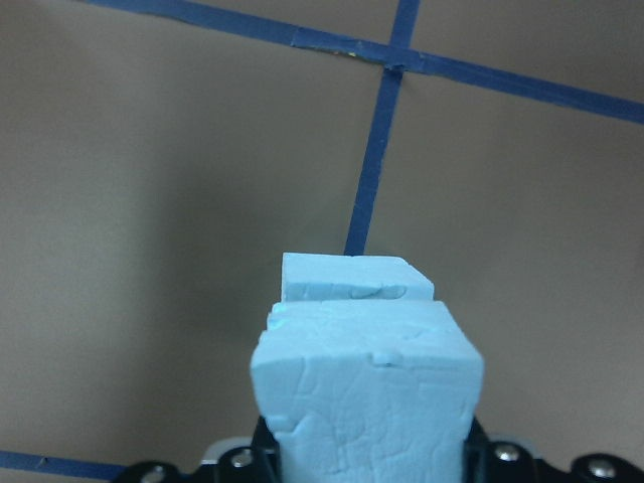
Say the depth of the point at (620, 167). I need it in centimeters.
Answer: 24.2 cm
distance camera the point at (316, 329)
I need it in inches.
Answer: 5.2 in
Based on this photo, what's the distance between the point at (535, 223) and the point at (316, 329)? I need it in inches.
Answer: 6.4 in
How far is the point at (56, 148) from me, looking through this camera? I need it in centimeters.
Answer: 22.0 cm
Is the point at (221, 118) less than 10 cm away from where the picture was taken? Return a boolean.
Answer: false
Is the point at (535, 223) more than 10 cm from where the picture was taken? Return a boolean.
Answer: true
